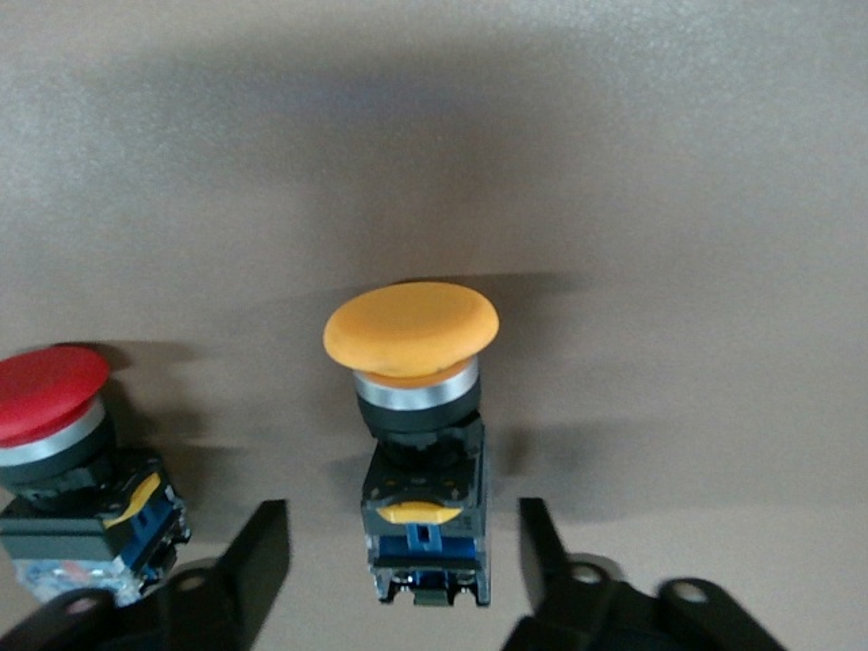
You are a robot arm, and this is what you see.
A gripper sweeps horizontally across the image from the right edge to the left edge. Which does it pass first, the red-capped button at (49,385) or the yellow button at (408,328)?
A. the red-capped button B. the yellow button
B.
If this image had been mistakenly mirrored left-to-right, on which side of the yellow button at (408,328) would the red-capped button at (49,385) appear, left or right?
A. right B. left
A.
